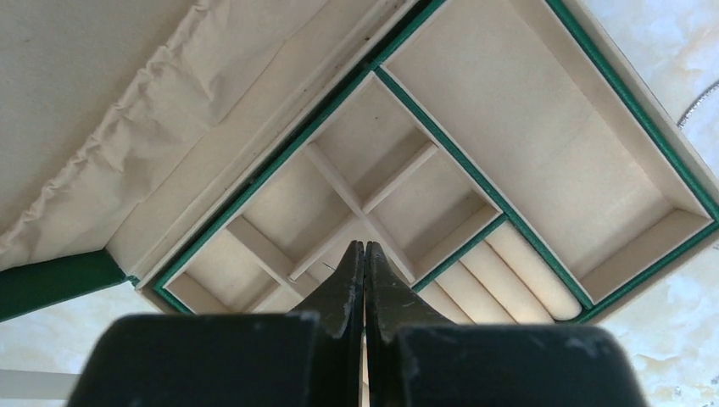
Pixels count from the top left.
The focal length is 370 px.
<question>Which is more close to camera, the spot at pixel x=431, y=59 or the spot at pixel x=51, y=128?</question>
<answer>The spot at pixel x=51, y=128 is nearer.</answer>
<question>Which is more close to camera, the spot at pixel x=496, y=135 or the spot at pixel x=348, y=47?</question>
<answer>The spot at pixel x=348, y=47 is nearer.</answer>
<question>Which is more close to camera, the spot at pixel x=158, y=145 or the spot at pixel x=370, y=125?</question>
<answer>The spot at pixel x=158, y=145 is nearer.</answer>
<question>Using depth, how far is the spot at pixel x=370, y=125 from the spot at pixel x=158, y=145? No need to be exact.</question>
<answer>roughly 89 mm</answer>
